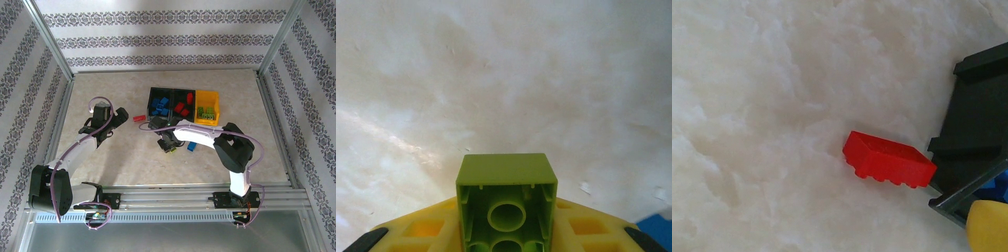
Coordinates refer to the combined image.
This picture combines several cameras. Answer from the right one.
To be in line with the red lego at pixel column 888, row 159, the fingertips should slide 51 millimetres right.
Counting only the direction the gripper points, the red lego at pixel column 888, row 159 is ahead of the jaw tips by 105 millimetres.
